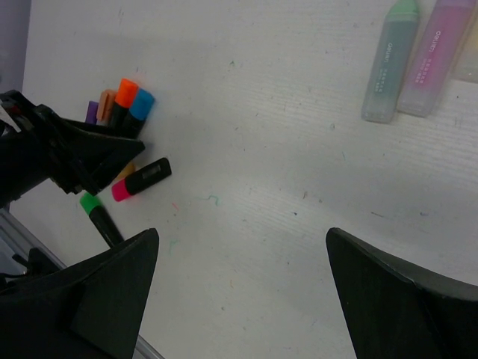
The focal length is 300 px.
Is the target, the mint green pen cap at 88,205, left or right of where the fingers are? Format: JSON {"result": "left"}
Current distance from fingertips to the purple cap at 92,111? (Unit: cm) Format: JSON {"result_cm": 37.9}
Camera view: the orange cap at 128,89 left or right of the gripper? Format: JSON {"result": "left"}
